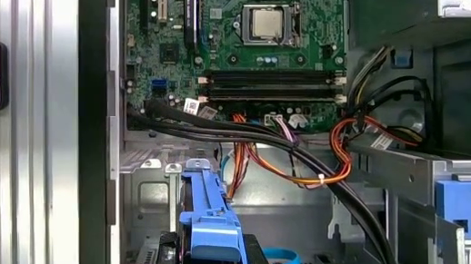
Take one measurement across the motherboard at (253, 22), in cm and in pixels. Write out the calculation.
Real span ~ 24.1 cm
Endpoints: (126, 16), (343, 27)
Span in the image = sqrt((343 - 126)**2 + (27 - 16)**2) = 217 px
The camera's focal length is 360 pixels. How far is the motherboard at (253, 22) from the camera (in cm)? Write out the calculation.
Depth = focal length * real span / span in the image = 360 * 24.1 / 217 = 40.0 cm
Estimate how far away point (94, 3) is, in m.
0.245
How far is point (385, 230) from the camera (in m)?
0.314
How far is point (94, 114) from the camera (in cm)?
24.4
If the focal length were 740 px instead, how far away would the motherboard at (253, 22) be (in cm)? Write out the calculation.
Depth = focal length * real span / span in the image = 740 * 24.1 / 217 = 82.2 cm
